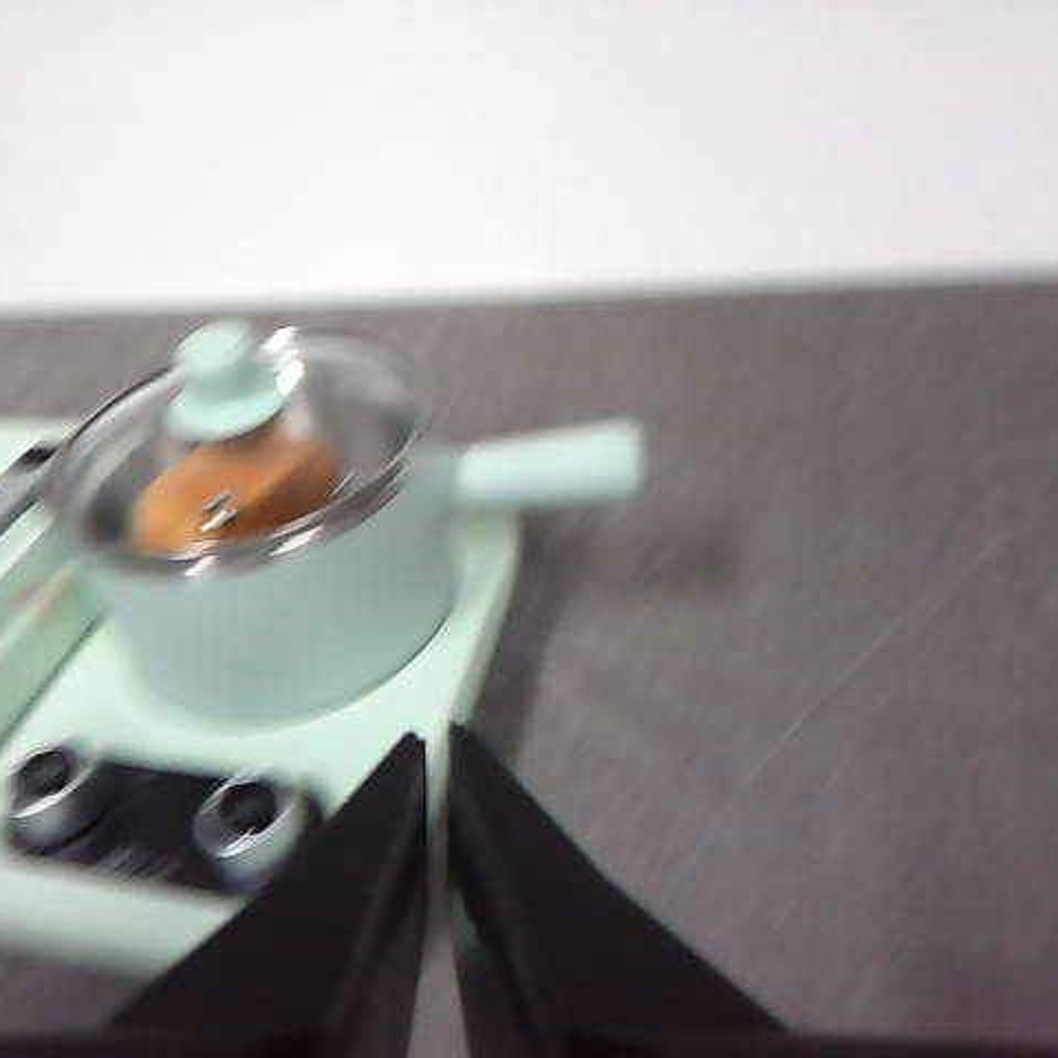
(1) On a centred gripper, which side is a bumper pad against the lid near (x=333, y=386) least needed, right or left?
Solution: right
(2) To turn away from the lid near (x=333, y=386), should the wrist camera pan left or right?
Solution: right
